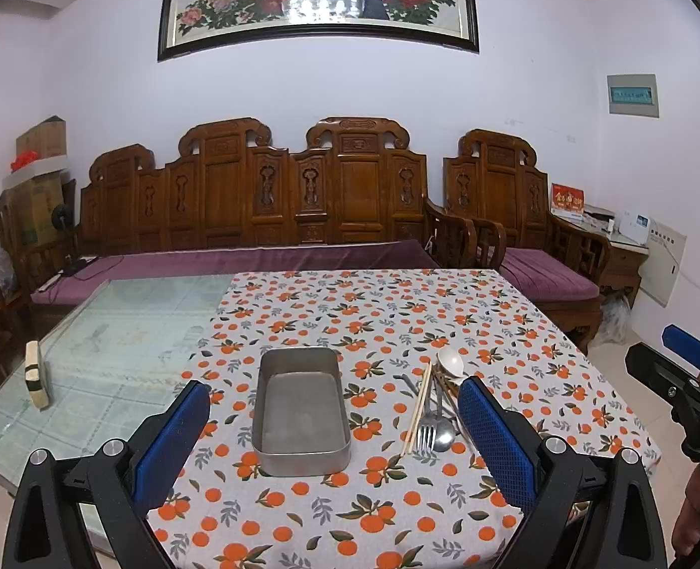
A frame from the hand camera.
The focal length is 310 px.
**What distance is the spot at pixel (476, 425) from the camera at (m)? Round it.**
Around 0.1 m.

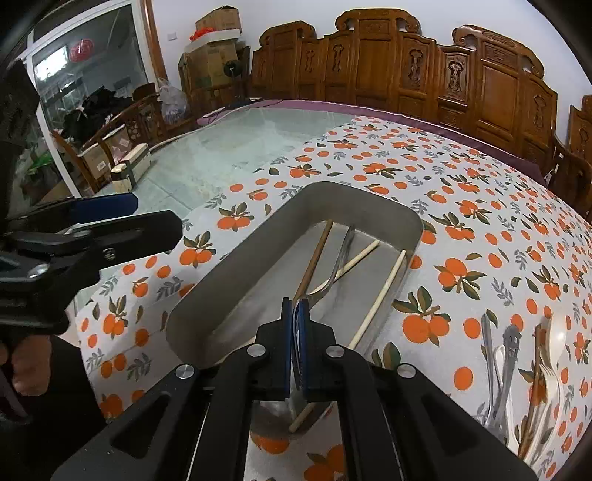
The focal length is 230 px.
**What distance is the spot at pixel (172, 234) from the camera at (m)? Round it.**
Around 0.1 m.

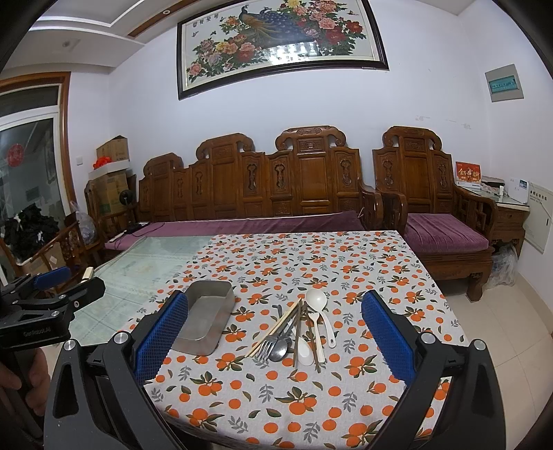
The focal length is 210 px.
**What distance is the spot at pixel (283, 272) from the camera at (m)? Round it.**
Around 0.7 m.

